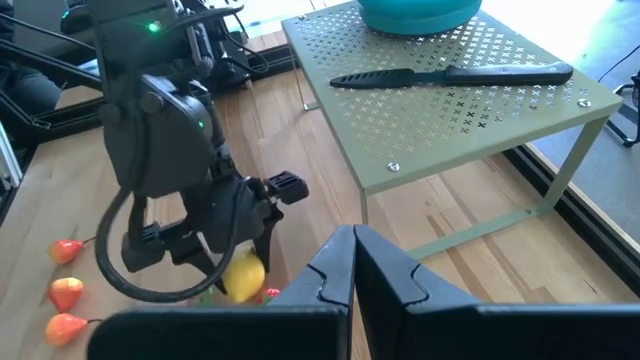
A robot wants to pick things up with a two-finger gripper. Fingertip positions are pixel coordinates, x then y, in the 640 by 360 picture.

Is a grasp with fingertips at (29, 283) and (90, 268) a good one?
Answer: No

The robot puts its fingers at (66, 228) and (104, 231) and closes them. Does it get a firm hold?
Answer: No

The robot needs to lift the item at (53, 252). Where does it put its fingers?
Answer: [[67, 237], [67, 273]]

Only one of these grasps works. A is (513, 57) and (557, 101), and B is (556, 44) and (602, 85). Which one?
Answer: A

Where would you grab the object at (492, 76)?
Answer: [[487, 59], [508, 97]]

